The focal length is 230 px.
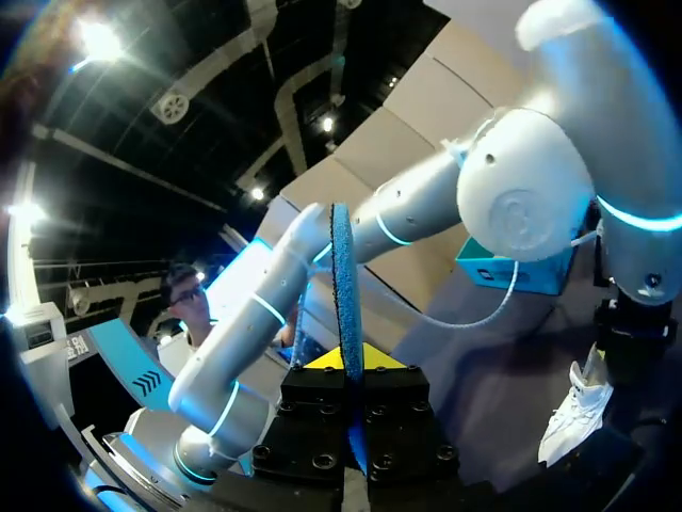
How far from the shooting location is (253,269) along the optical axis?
1.728 m

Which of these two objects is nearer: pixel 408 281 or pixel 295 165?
pixel 408 281

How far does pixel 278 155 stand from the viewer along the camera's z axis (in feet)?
16.830

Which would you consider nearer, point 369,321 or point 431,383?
point 431,383

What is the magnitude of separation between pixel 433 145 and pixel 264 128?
3887mm

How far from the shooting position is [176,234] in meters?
4.102

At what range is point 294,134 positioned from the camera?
478.5 cm

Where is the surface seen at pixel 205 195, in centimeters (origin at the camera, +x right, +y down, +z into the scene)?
(-353.6, -155.9, 422.5)

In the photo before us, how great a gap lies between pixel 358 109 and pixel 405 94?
11.904 ft

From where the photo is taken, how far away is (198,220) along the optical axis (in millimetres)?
4480

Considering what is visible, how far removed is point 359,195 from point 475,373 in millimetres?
1836

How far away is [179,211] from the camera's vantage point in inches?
150.44

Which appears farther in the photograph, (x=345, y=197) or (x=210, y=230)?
(x=210, y=230)

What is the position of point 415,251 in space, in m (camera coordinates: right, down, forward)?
(0.559, -0.106, 2.084)

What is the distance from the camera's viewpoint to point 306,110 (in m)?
4.317

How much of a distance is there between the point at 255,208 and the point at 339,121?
3.294m

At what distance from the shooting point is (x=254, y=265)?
5.716 feet
